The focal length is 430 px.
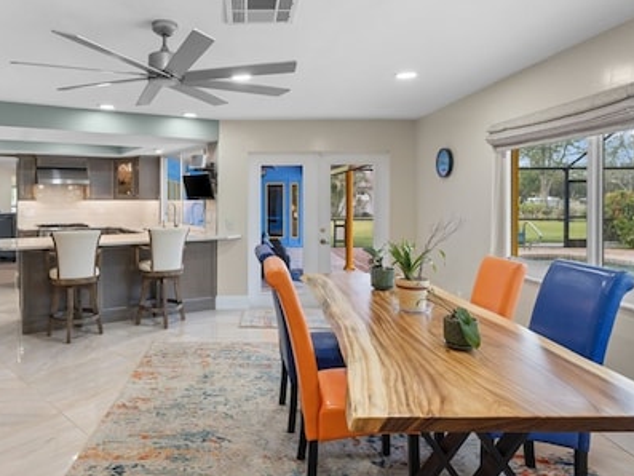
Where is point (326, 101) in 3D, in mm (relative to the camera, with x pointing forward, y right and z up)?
(4573, 76, 1462)

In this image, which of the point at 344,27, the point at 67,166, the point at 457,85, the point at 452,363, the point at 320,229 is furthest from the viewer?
the point at 67,166

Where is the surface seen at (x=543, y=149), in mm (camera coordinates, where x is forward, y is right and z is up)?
(3850, 1794, 744)

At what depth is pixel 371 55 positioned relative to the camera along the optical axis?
316 cm

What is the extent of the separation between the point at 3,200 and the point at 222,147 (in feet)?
28.7

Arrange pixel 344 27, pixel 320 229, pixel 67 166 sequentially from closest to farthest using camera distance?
pixel 344 27 < pixel 320 229 < pixel 67 166

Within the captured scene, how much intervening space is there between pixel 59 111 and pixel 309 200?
3.24m

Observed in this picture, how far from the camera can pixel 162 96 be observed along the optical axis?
4055mm

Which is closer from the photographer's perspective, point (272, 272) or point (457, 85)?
point (272, 272)

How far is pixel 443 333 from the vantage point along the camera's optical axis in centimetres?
218

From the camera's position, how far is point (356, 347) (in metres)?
1.93

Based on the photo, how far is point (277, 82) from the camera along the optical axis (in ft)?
12.3

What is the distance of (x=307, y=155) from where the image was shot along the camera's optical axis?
573 centimetres

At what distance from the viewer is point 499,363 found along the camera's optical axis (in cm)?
189

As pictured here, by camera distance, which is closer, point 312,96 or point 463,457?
point 463,457

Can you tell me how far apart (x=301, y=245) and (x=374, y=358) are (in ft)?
13.7

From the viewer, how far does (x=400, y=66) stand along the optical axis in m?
3.47

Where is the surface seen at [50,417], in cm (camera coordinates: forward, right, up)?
(266, -175, -118)

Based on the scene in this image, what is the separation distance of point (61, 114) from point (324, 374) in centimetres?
412

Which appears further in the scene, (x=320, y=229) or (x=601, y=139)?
(x=320, y=229)

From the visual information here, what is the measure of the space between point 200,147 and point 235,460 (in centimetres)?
458

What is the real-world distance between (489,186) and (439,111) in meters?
1.32

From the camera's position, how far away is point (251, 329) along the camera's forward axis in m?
4.79
